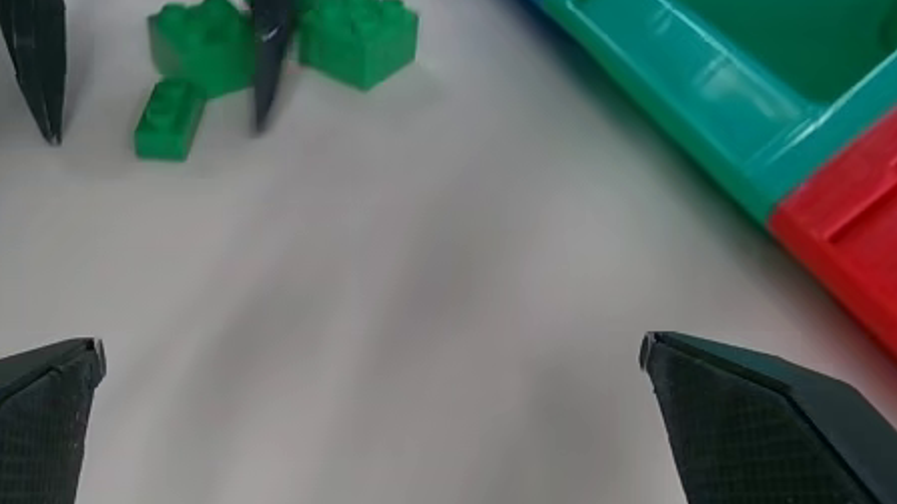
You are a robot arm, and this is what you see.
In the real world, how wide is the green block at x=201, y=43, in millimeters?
I'd put it at 35 millimeters.
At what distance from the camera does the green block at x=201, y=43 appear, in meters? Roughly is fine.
The camera is 0.26 meters from the green block at x=201, y=43.
